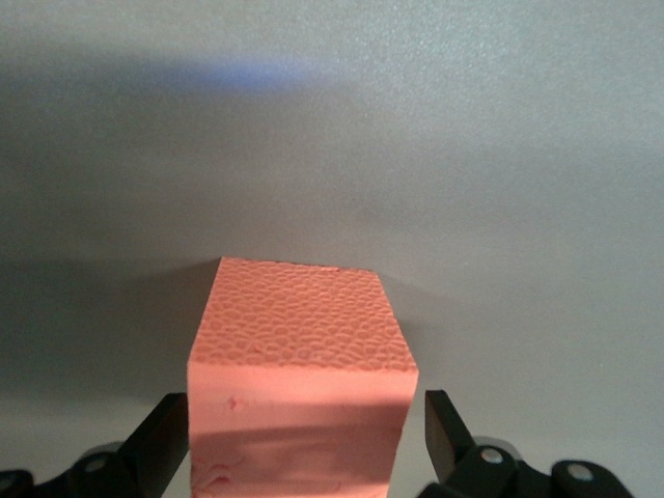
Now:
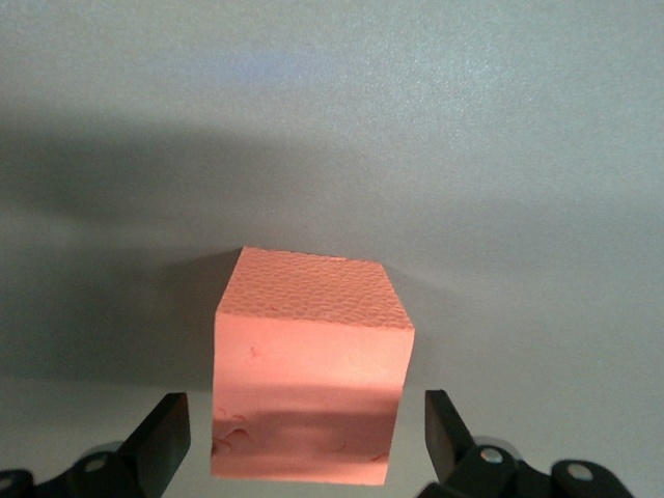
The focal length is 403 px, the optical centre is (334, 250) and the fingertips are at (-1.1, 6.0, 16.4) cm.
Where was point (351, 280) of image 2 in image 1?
[344, 300]
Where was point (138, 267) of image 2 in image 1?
[105, 281]
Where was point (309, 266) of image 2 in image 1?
[297, 281]
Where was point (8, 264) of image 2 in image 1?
out of view
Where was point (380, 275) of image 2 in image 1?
[376, 291]
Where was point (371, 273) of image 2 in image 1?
[367, 288]
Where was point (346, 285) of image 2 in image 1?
[338, 308]
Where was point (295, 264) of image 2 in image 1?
[280, 279]
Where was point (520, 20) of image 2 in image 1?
out of view
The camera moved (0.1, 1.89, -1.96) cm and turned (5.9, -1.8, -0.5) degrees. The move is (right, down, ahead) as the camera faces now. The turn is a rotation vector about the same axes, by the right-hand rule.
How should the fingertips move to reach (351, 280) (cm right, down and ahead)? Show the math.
Match in image 1: (344, 300)
Lens distortion: small
Corrected for the turn = (344, 300) rotated by (-5.9, 1.8, 0.5) degrees = (356, 343)
Parallax in y = 343 − 280 = 63 px
Pixels from centre = 343 − 250 = 93 px
Depth = (focal length × move down − pixels from centre × move ahead) / parallax = (403 × 1.89 − 93 × (-1.96)) / 63 = (761.67 − (-182.28)) / 63 = 943.95 / 63 = 15.0 cm
Right of the camera = (x − centre x) × depth / focal length = (351 − 334) × 15.0 / 403 = 0.6 cm
Down from the camera = (y − centre y) × depth / focal length = (280 − 250) × 15.0 / 403 = 1.1 cm
From the fingertips = (right, down, depth) − fingertips = (0.6, 1.1, 15.0) − (-1.1, 6.0, 16.4) = (1.7, -4.9, -1.4) cm
Between the fingers? no
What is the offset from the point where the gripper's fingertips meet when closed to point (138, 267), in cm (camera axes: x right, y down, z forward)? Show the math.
Match in image 1: (105, 281)
Lens distortion: small
Corrected for the turn = (105, 281) rotated by (-5.9, 1.8, 0.5) degrees = (118, 320)
Parallax in y = 320 − 267 = 53 px
Pixels from centre = 320 − 250 = 70 px
Depth = (focal length × move down − pixels from centre × move ahead) / parallax = (403 × 1.89 − 70 × (-1.96)) / 53 = (761.67 − (-137.2)) / 53 = 898.87 / 53 = 17.0 cm
Right of the camera = (x − centre x) × depth / focal length = (138 − 334) × 17.0 / 403 = -8.3 cm
Down from the camera = (y − centre y) × depth / focal length = (267 − 250) × 17.0 / 403 = 0.7 cm
From the fingertips = (right, down, depth) − fingertips = (-8.3, 0.7, 17.0) − (-1.1, 6.0, 16.4) = (-7.2, -5.3, 0.6) cm
Between the fingers? no
